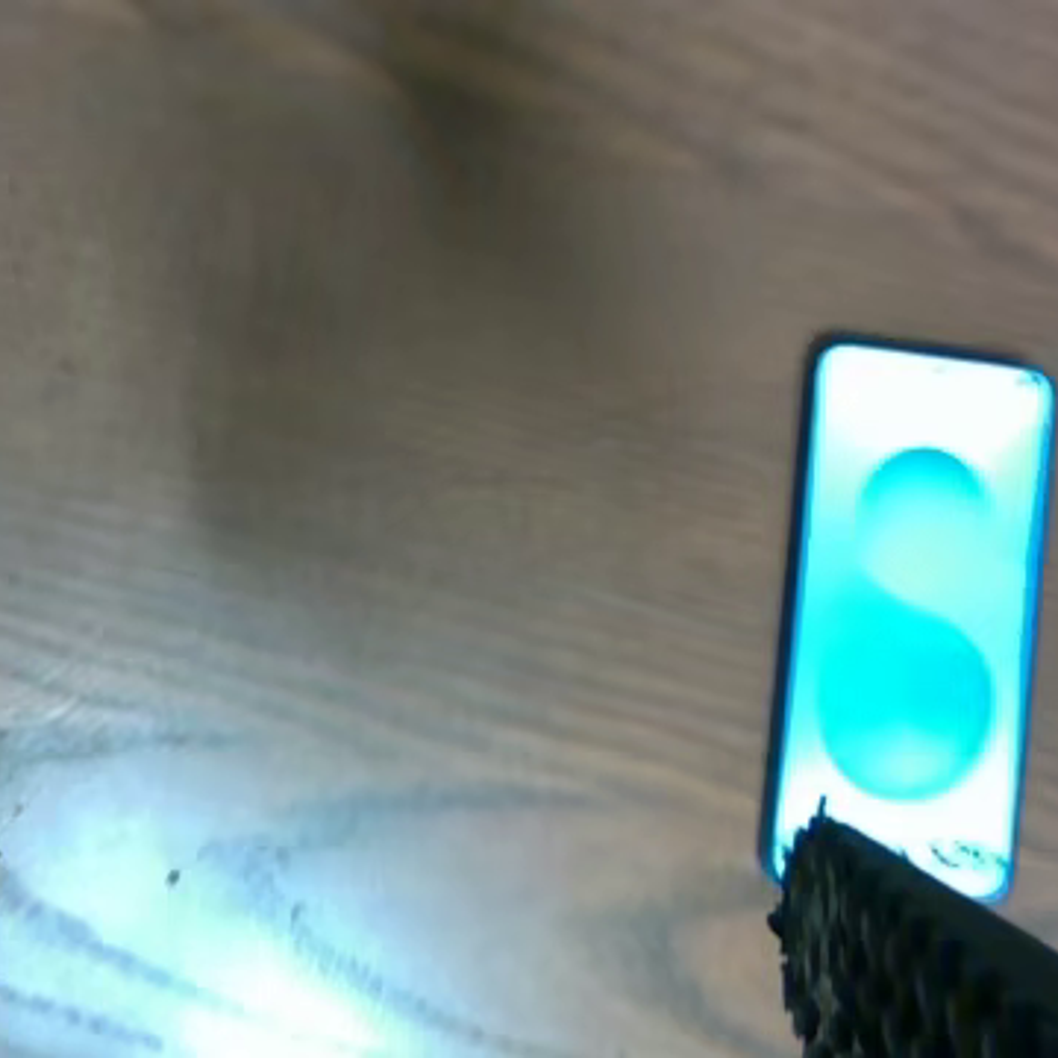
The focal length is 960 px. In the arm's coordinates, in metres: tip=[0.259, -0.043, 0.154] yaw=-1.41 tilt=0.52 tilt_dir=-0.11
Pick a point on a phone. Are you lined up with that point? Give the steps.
Phone: pixel (924, 430)
Going straight down, the gripper lands at: (295, 677)
Offset right in the picture ~ 0.180 m
Offset up in the picture ~ 0.071 m
Picture right, in the arm's axes = (cos(yaw), sin(yaw)) = (cos(-1.41), sin(-1.41)) = (0.160, -0.987)
Picture up, in the arm's axes = (-sin(yaw), cos(yaw)) = (0.987, 0.160)
Move = offset right * picture right + offset up * picture up = 0.180 * (0.160, -0.987) + 0.071 * (0.987, 0.160) = (0.099, -0.166) m
Target = tip + move = (0.259, -0.043) + (0.099, -0.166) = (0.358, -0.209) m
Length of the move = sqrt(0.099**2 + (-0.166)**2) = 0.193 m
Lined up (within 0.02 m)? 0.193 >= 0.02, so no
